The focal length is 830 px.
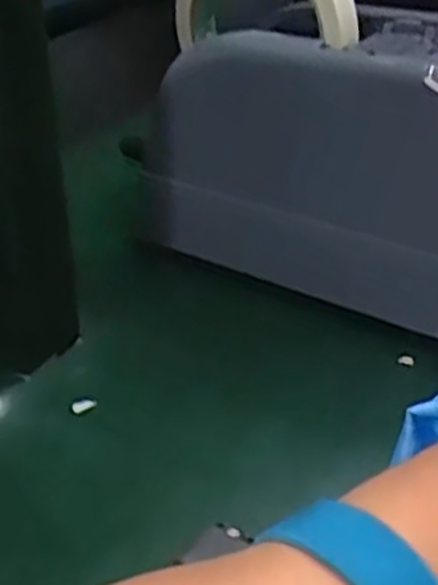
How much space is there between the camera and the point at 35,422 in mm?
365

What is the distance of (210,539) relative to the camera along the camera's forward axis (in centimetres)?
27.6

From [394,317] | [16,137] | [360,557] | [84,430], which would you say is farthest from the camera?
[394,317]

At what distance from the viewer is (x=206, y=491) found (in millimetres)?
336

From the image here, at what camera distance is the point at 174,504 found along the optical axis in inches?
13.20

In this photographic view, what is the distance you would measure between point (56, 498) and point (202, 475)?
5.8 centimetres

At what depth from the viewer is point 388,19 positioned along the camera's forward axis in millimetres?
445

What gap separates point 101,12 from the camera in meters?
1.31

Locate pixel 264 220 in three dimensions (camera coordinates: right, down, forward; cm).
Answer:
(2.4, -3.6, 43.6)

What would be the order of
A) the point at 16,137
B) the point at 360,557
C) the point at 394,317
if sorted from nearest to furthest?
the point at 360,557
the point at 16,137
the point at 394,317

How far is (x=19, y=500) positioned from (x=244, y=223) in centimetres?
18.6

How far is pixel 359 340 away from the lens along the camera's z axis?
1.399 ft

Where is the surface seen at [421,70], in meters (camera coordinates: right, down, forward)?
(0.088, -0.096, 0.364)

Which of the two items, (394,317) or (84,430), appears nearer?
(84,430)

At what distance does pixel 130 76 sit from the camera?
1.32 m

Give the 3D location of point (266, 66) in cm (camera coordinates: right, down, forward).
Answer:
(2.3, -10.4, 39.8)

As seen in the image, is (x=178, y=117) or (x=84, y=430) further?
(x=178, y=117)

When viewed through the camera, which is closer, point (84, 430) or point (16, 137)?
point (16, 137)

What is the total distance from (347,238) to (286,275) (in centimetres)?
4.5

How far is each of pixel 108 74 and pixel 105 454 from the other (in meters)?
1.01

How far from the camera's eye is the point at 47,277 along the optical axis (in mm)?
368

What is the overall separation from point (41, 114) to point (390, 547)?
227 millimetres

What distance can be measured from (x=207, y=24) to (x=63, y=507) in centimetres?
27.6
